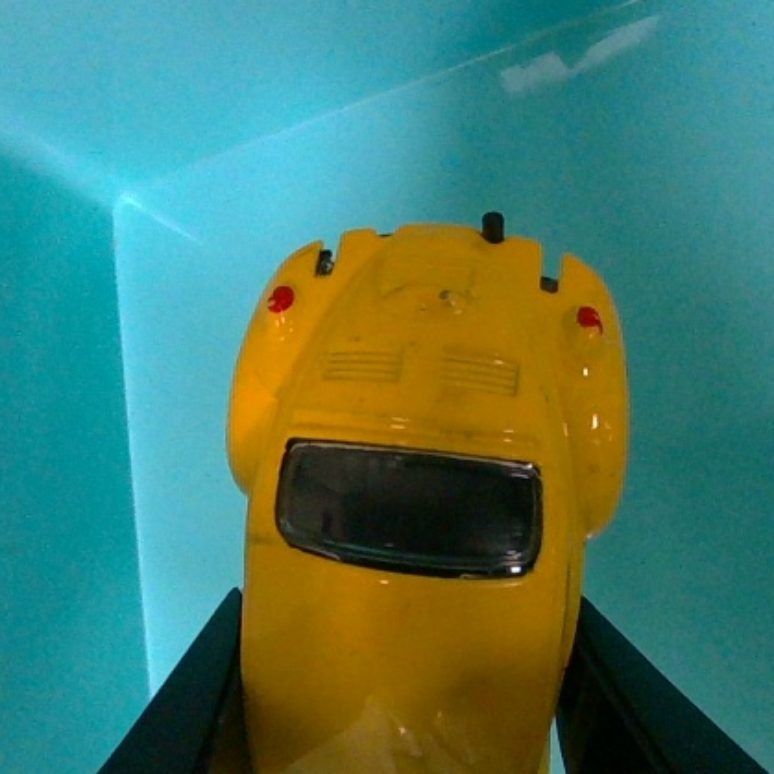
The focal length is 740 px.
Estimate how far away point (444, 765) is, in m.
0.076
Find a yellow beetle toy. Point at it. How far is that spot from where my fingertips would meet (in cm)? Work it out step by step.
Where the fingertips would meet: at (385, 596), depth: about 10.2 cm
Yellow beetle toy: at (412, 625), depth: about 7.4 cm
Ahead = object depth - fingertip depth = 7.4 - 10.2 = -2.8 cm
Right of the fingertips: about 0.0 cm
Down from the fingertips: about -0.3 cm
Total distance = sqrt(ahead^2 + right^2 + down^2) = sqrt((-2.8)^2 + 0.0^2 + (-0.3)^2) = 2.8 cm
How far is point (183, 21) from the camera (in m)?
0.183
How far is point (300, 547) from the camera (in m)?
0.076
